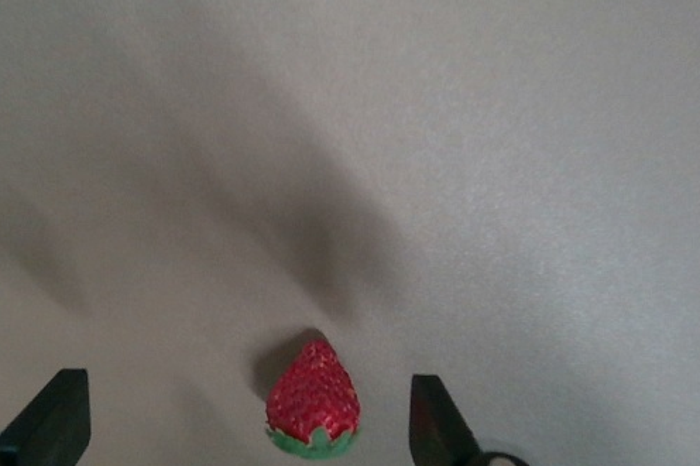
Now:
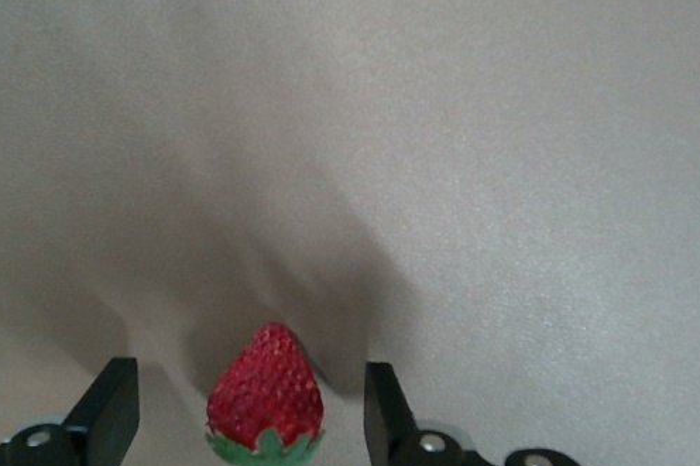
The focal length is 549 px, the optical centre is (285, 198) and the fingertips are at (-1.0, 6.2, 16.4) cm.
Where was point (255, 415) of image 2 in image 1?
[308, 417]
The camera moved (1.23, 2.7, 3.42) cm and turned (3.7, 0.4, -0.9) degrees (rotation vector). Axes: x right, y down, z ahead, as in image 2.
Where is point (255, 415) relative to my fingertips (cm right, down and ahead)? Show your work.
Match in image 1: (308, 417)
Lens distortion: small
With the camera's turn undone = (308, 417) rotated by (-3.7, -0.4, 0.9) degrees = (301, 459)
Disparity in x = 301 - 255 = 46 px
Pixels from centre = 301 - 285 = 16 px
Depth = (focal length · move right - pixels from centre · move ahead) / disparity = (549 · 1.23 - 16 · 3.42) / 46 = (675.27 - 54.72) / 46 = 620.55 / 46 = 13.5 cm
Right of the camera = (x - centre x) · depth / focal length = (255 - 285) · 13.5 / 549 = -0.7 cm
Down from the camera = (y - centre y) · depth / focal length = (415 - 198) · 13.5 / 549 = 5.3 cm
From the fingertips = (right, down, depth) - fingertips = (-0.7, 5.3, 13.5) - (-1.0, 6.2, 16.4) = (0.3, -0.9, -2.9) cm
Is that point where the fingertips would close? maybe
